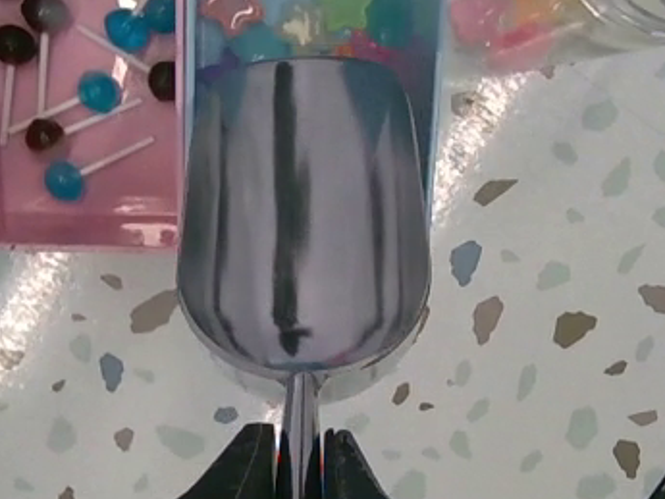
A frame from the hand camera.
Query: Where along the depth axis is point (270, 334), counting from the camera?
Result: 0.143 metres
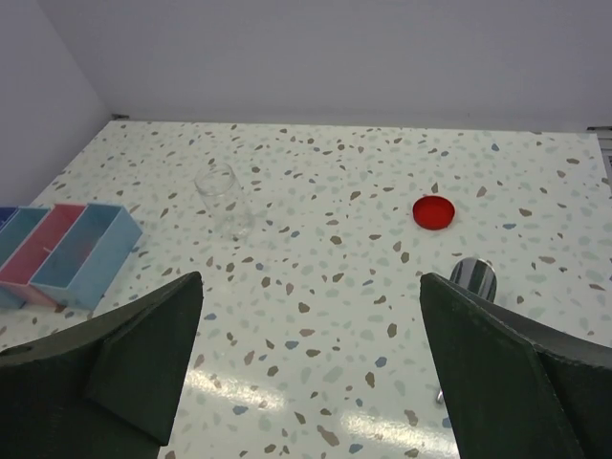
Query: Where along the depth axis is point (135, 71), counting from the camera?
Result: 0.885 metres
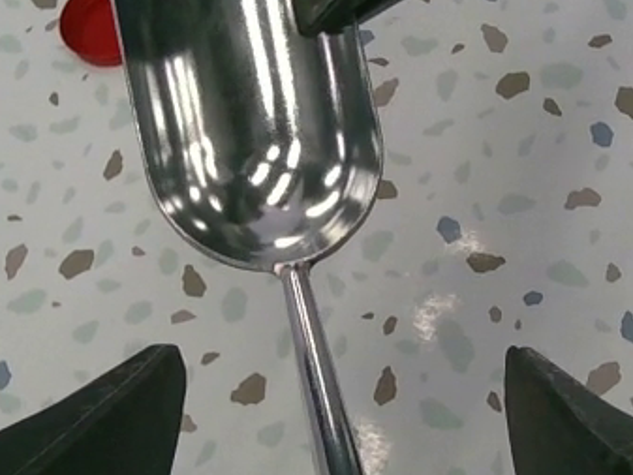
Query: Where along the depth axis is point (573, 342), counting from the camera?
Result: 0.352 metres
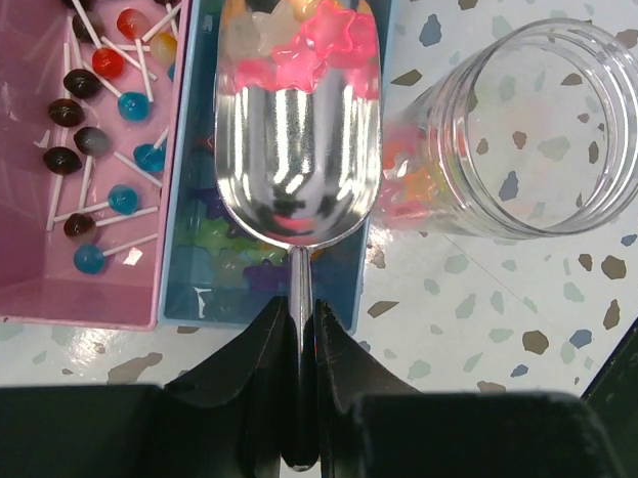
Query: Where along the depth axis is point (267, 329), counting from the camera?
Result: 0.112 metres
